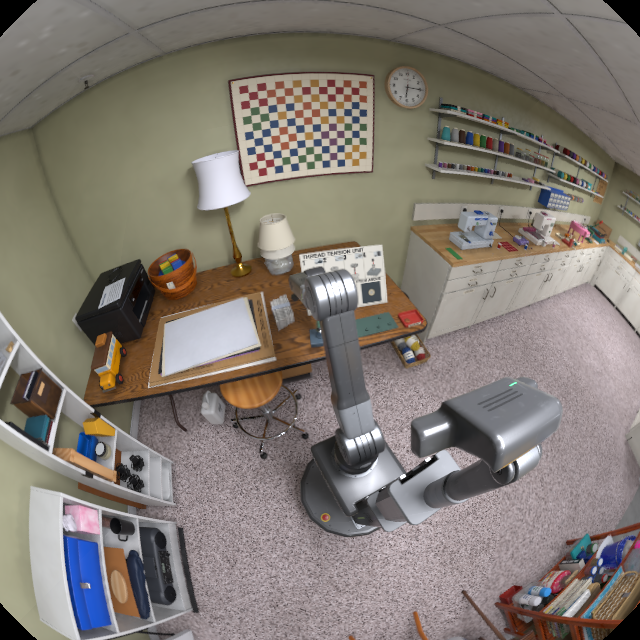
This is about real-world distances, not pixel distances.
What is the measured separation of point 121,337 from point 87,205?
90.3 centimetres

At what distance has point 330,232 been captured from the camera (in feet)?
5.702

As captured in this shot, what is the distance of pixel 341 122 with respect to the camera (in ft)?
3.900

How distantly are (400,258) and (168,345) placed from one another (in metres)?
1.834

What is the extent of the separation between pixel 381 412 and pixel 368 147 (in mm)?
1760

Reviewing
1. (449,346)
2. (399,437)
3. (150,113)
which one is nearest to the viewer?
(150,113)

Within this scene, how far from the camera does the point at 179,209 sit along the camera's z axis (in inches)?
51.85

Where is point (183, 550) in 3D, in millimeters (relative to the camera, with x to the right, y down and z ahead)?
(-845, 1427, 973)

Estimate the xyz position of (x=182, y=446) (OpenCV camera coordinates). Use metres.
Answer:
(-0.989, 0.910, 1.515)

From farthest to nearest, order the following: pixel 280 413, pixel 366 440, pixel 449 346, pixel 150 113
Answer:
pixel 449 346 > pixel 280 413 > pixel 150 113 > pixel 366 440

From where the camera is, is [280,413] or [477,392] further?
[280,413]

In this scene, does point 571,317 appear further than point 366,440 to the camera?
Yes

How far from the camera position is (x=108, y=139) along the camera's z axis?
2.766 feet

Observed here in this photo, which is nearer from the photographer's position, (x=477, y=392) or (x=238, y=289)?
(x=477, y=392)

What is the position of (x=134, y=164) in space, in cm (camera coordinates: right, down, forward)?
(-107.0, -89.7, 101.9)

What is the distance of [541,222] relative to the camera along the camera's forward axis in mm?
1641

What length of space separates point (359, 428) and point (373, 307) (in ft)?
2.543

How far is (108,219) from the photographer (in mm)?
1165

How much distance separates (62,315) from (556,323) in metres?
4.532

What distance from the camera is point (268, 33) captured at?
0.716 m

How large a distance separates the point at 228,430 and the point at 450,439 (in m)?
1.737

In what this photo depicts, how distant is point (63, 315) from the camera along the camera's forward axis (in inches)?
40.45

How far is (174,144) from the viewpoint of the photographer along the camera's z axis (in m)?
1.038
